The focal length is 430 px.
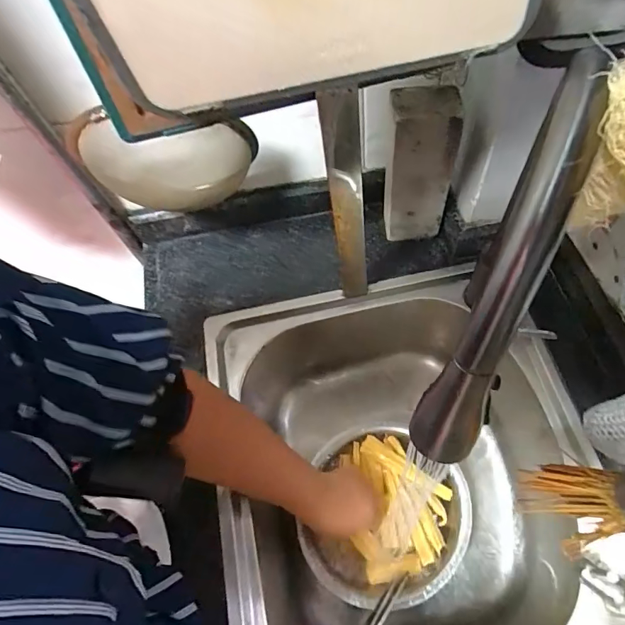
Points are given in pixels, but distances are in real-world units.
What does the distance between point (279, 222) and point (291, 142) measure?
11.7 centimetres

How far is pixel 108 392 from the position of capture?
0.30 meters

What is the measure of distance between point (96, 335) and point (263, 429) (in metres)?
0.19

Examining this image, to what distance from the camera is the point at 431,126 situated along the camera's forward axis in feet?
1.39

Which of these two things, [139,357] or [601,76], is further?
[139,357]

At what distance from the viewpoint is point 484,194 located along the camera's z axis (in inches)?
19.12

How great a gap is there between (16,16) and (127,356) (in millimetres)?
322

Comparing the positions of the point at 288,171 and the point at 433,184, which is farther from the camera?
the point at 288,171

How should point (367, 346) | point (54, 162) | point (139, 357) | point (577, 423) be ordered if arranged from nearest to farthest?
1. point (139, 357)
2. point (577, 423)
3. point (54, 162)
4. point (367, 346)

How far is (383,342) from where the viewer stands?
0.64 meters

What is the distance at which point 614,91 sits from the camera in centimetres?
18.2

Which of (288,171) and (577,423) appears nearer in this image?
(577,423)

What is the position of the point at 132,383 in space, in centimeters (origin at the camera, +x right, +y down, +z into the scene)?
(-11.7, 4.9, 31.2)

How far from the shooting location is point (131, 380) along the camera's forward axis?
12.27 inches

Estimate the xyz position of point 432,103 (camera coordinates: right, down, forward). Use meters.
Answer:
(0.123, -0.209, 0.420)

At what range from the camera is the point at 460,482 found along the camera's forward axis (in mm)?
562

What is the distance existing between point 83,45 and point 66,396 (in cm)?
19.0

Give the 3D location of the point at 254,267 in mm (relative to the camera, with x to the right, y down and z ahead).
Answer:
(-72, -60, 606)

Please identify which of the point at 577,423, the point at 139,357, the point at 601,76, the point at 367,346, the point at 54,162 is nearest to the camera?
the point at 601,76

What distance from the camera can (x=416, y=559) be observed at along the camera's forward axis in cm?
53.2

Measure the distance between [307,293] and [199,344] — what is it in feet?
0.48

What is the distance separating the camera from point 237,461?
421mm

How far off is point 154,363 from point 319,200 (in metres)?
0.36
